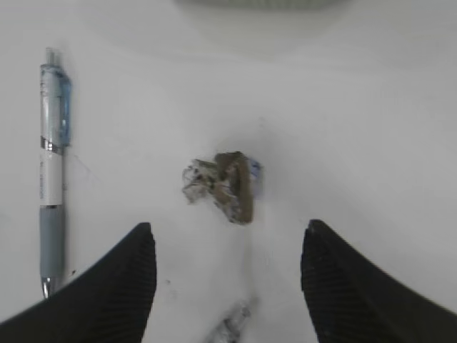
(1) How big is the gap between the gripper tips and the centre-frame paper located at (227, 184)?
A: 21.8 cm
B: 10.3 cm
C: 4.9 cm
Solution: C
